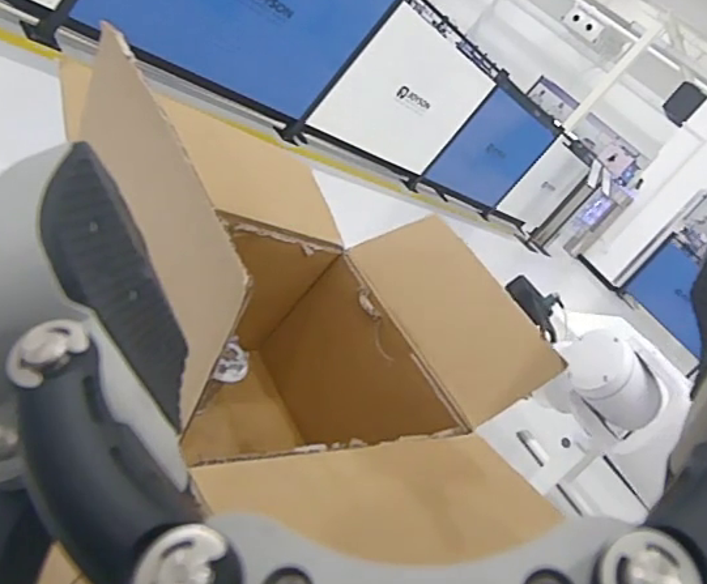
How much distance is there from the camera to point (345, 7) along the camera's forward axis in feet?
10.438

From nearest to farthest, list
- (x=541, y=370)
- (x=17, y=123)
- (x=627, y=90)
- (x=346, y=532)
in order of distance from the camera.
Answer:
1. (x=346, y=532)
2. (x=541, y=370)
3. (x=17, y=123)
4. (x=627, y=90)

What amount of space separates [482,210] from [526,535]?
5764 millimetres

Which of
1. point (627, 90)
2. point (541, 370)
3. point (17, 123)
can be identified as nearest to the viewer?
point (541, 370)

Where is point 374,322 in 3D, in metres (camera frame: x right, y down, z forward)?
(0.022, 0.029, 0.643)

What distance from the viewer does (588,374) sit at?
65.5 centimetres

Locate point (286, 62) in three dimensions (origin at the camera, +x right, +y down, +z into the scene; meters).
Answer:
(-0.368, -1.235, 3.265)

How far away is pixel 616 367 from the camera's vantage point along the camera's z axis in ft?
2.105

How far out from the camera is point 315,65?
3389 mm

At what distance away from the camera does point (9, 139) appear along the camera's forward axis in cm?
191.4

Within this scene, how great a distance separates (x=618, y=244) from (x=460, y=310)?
8037 mm

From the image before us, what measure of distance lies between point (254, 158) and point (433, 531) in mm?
398

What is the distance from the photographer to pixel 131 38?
2.695 metres

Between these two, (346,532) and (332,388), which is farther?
(332,388)

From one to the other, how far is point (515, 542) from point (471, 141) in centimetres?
477.3

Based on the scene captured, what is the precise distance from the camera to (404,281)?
671 mm

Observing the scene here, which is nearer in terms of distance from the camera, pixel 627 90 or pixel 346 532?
pixel 346 532

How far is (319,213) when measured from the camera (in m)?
0.687

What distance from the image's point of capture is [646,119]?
319.69 inches

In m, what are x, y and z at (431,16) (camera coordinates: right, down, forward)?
(0.475, -1.685, 3.598)

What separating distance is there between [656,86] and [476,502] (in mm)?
9152

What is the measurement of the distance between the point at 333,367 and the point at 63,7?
95.78 inches

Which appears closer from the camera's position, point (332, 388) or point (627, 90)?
point (332, 388)
